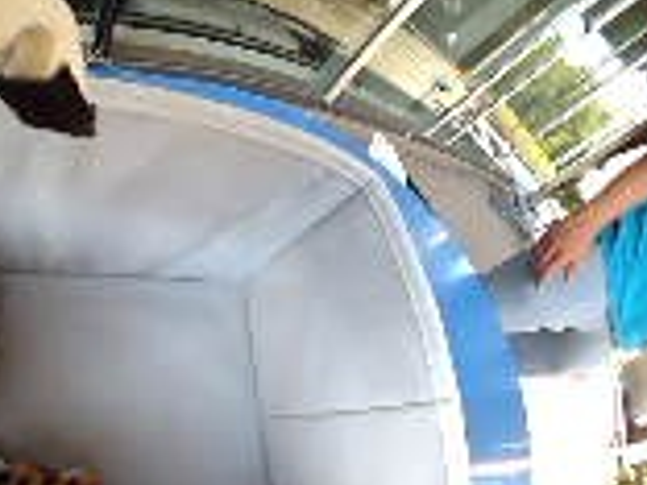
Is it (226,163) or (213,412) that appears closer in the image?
(226,163)

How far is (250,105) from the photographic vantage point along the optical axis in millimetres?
414

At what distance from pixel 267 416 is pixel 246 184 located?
157 mm

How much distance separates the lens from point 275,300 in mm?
213

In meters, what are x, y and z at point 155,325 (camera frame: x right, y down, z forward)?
(-0.115, 0.055, 0.190)

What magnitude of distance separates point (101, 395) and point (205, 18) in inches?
73.32

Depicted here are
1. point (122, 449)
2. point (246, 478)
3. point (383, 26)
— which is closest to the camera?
point (122, 449)

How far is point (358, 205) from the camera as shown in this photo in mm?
163

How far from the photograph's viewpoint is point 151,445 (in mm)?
148

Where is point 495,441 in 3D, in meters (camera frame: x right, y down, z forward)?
(0.287, 0.295, 0.407)

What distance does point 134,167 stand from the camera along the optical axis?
0.12m

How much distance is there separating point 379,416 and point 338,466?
0.04 m

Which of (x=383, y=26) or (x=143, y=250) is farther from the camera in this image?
(x=383, y=26)

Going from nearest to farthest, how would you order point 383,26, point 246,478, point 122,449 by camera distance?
point 122,449
point 246,478
point 383,26

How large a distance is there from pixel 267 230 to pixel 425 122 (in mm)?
2998

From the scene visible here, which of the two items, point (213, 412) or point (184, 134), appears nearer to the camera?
point (184, 134)

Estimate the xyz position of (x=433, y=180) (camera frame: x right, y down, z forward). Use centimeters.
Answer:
(97.3, -55.8, 275.9)

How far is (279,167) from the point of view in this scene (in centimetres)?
14.1

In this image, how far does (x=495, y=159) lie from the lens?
14.188ft

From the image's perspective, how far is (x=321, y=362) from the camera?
0.17 metres

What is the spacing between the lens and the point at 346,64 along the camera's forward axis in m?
1.67

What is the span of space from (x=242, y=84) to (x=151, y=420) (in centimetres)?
153.0

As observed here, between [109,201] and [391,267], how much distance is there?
13.7cm
